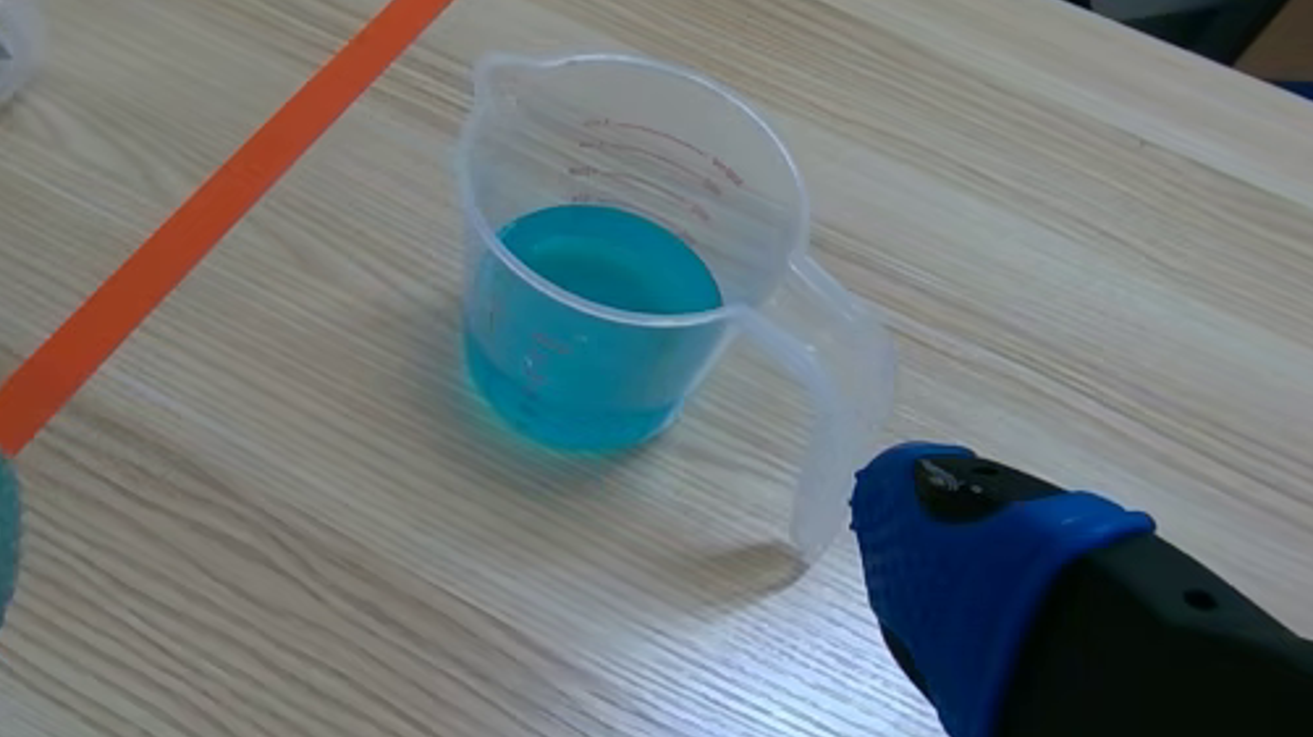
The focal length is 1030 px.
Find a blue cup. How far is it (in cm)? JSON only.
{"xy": [635, 253], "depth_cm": 33.1}
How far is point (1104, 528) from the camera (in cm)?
8.3
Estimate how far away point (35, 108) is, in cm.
37.0
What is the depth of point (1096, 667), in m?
0.08
